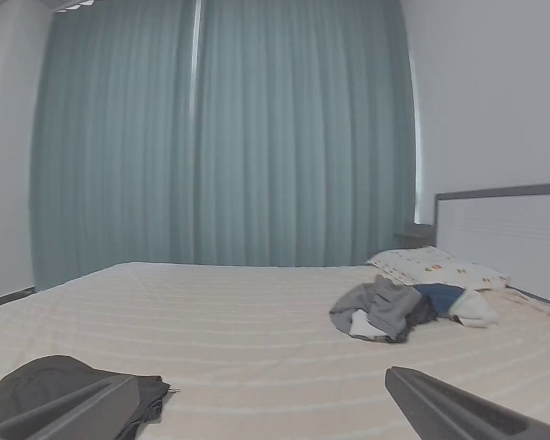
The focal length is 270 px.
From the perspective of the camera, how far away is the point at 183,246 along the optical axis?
193.2 centimetres

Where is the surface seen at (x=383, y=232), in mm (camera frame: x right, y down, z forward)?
(807, 88, 1948)

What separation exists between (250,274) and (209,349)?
2.790 ft

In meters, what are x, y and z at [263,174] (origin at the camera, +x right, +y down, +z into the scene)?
(-0.081, -0.326, 1.924)

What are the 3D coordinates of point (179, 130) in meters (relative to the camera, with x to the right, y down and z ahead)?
(-0.702, -0.680, 1.918)

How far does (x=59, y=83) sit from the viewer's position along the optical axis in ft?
6.33

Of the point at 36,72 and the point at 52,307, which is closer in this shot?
the point at 52,307

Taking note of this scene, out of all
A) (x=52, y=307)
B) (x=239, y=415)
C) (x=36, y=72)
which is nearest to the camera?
(x=239, y=415)

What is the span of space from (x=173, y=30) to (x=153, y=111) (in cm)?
72.9

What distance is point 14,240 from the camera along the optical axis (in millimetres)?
1754

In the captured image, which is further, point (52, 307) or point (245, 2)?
point (245, 2)

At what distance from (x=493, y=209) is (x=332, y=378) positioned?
116.4 centimetres

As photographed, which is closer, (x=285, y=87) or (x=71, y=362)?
(x=71, y=362)

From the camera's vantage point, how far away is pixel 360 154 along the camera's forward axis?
1.91m

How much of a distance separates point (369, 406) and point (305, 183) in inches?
64.61

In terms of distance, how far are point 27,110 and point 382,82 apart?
3066 mm

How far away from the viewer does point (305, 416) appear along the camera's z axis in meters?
0.37

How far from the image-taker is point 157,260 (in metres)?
1.94

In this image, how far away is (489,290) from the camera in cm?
95.8

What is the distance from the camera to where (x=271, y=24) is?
1901 mm

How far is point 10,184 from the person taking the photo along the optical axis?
1714 millimetres

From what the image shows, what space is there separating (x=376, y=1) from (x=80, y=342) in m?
2.87

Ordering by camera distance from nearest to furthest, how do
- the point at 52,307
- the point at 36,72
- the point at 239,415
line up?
1. the point at 239,415
2. the point at 52,307
3. the point at 36,72
